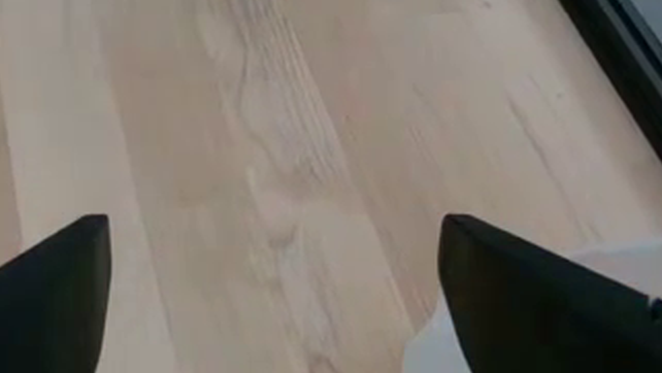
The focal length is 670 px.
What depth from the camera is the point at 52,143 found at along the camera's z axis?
0.846ft

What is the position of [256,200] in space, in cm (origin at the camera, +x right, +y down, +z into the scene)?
(-3.1, 0.6, 27.7)

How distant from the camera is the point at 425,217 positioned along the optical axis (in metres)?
0.30

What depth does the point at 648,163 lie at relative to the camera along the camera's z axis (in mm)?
351

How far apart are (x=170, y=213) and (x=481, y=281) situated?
0.18 metres

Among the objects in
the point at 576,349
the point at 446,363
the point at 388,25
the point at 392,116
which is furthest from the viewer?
the point at 388,25

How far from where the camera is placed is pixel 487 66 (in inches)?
13.74

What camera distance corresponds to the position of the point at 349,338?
0.865 feet

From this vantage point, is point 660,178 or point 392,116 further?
point 660,178

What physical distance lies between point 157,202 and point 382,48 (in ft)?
0.46

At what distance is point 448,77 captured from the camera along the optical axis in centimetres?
33.8

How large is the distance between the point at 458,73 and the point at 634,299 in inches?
10.65

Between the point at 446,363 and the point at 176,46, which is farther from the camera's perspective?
the point at 176,46

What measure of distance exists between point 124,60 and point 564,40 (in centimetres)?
23.2

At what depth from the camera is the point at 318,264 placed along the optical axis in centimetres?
27.3

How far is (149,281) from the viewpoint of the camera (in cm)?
24.8

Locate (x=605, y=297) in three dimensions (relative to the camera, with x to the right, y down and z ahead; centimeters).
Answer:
(3.0, 1.2, 8.1)

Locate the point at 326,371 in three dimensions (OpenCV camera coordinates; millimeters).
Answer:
(-3, 67, 255)

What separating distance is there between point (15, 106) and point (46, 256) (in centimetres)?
20.5

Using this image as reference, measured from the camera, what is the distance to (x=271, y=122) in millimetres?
295

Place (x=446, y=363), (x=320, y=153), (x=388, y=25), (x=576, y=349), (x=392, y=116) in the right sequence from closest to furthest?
(x=576, y=349)
(x=446, y=363)
(x=320, y=153)
(x=392, y=116)
(x=388, y=25)

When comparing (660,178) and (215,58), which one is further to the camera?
(660,178)

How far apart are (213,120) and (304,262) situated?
72 millimetres
